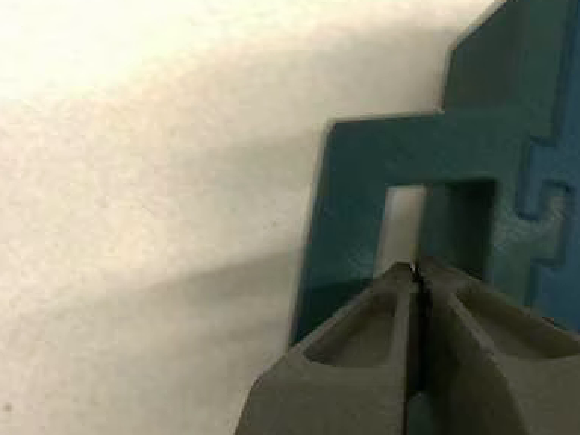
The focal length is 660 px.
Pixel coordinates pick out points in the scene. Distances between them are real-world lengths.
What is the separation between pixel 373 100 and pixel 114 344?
0.12 meters

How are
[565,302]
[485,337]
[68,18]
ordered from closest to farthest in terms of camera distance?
[485,337] → [565,302] → [68,18]

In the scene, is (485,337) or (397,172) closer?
(485,337)

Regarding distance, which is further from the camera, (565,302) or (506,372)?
(565,302)

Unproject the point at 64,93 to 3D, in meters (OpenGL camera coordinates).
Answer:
(-0.072, 0.040, -0.219)

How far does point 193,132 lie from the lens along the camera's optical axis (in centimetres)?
21.9

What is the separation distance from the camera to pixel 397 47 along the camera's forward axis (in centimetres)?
22.0

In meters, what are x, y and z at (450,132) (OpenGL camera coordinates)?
(0.034, 0.018, -0.134)

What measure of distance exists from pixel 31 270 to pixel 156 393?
5.6cm

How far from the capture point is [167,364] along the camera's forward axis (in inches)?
8.68

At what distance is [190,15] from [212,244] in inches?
2.99

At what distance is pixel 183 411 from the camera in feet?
0.72

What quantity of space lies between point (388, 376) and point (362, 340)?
13mm

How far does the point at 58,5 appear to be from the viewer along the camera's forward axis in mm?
219

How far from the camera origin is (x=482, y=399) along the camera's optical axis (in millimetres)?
88

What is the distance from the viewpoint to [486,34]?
0.17 meters

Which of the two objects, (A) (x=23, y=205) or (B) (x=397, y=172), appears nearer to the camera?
(B) (x=397, y=172)

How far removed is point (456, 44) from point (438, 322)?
0.410 ft

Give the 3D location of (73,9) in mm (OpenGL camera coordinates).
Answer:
(-69, 68, -219)

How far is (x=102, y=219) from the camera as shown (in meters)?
0.22

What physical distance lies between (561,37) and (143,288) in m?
0.15

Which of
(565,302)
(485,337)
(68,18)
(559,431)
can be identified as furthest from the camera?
(68,18)

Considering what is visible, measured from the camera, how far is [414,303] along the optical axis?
4.68 inches
